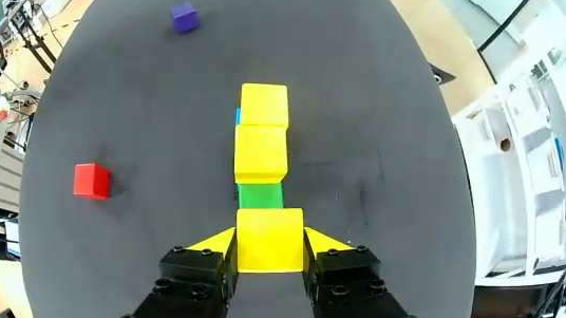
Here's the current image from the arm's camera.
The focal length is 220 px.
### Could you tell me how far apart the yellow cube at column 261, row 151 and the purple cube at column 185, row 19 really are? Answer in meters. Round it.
0.24 meters

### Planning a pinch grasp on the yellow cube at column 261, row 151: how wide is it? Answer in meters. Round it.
0.03 meters

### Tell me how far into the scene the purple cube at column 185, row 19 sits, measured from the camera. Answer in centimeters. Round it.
25 centimeters

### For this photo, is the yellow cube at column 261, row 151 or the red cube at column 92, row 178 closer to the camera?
the yellow cube

